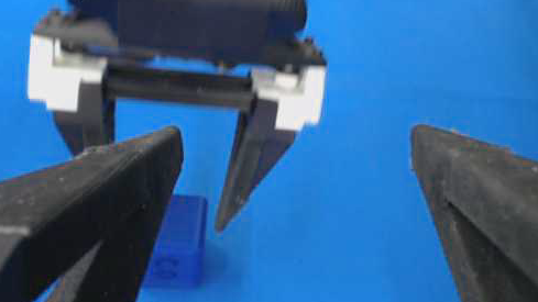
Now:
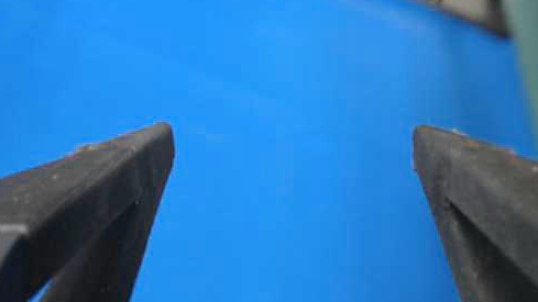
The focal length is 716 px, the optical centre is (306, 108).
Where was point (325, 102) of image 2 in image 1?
[390, 68]
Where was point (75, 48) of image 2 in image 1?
hidden
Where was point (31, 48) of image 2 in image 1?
hidden
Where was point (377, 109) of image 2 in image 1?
[446, 62]
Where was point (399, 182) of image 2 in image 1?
[484, 130]
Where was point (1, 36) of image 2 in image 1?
hidden
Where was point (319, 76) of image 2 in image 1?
[380, 43]
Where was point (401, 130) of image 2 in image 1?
[474, 78]
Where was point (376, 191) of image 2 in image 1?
hidden
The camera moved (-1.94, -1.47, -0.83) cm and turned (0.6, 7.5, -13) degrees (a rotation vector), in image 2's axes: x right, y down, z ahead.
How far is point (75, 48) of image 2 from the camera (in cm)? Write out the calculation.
In image 1: hidden, so can't triangulate
Depth ≈ 53.2 cm
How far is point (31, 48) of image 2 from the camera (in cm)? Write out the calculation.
In image 1: hidden, so can't triangulate
Depth ≈ 51.2 cm
